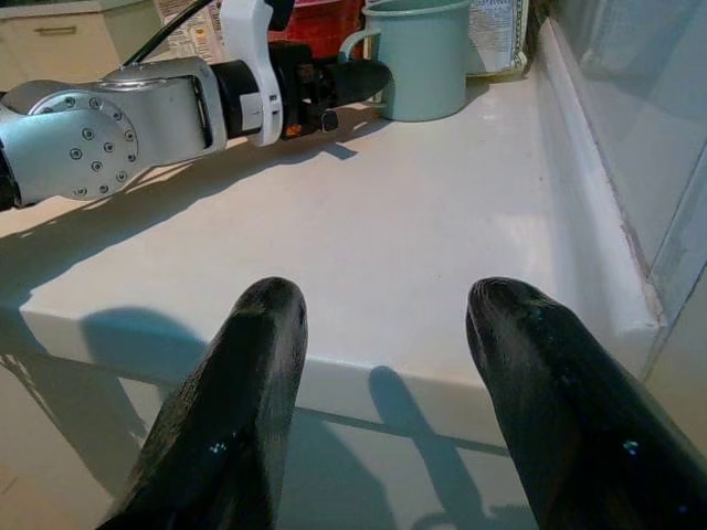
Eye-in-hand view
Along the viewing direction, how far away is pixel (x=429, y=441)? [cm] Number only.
18.3
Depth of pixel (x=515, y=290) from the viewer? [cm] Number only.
8.7
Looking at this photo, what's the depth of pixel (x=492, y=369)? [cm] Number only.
9.1
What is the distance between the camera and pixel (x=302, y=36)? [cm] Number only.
40.4
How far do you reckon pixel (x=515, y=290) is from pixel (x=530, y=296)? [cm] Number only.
0.4
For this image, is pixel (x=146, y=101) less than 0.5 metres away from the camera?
Yes.
